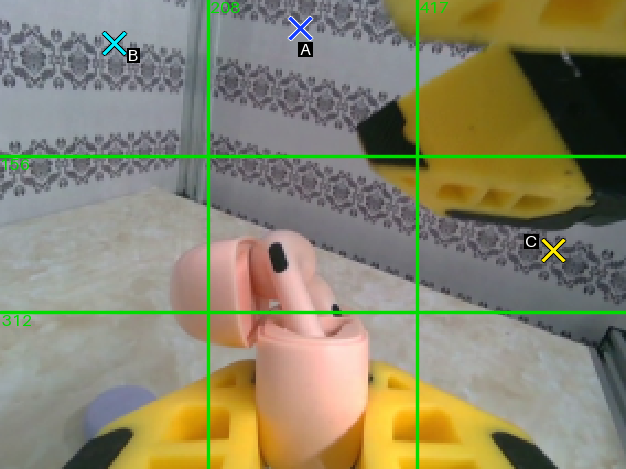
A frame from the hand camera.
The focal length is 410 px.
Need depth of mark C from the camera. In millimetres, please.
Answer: 575
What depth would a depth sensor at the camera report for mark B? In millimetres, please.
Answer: 567
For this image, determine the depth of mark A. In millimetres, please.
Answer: 637
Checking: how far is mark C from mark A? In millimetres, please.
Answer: 499
